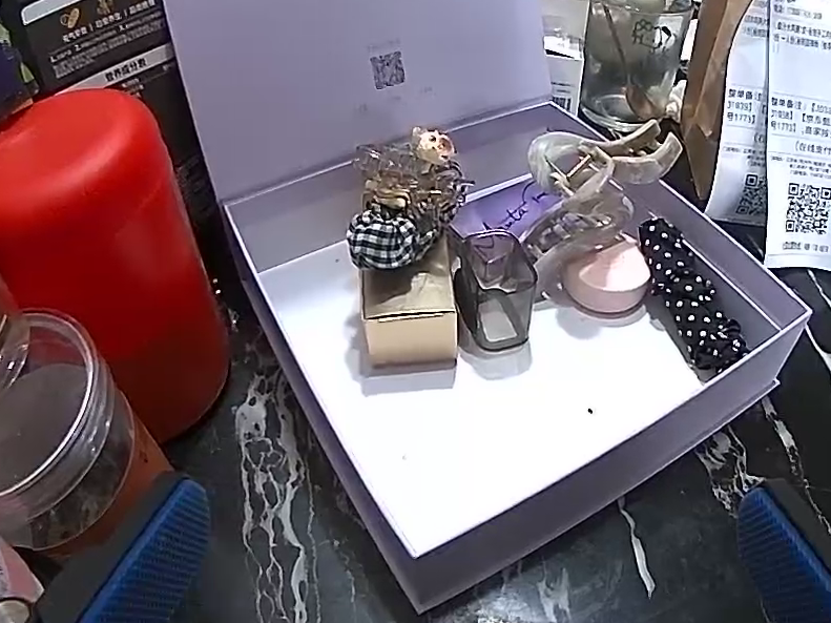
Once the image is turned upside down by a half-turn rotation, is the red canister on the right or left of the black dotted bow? right
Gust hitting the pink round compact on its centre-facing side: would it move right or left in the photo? right
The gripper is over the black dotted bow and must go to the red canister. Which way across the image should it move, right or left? left
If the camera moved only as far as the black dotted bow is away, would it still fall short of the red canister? no
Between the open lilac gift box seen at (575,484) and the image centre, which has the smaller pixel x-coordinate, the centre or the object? the centre
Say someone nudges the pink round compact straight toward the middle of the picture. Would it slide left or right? left
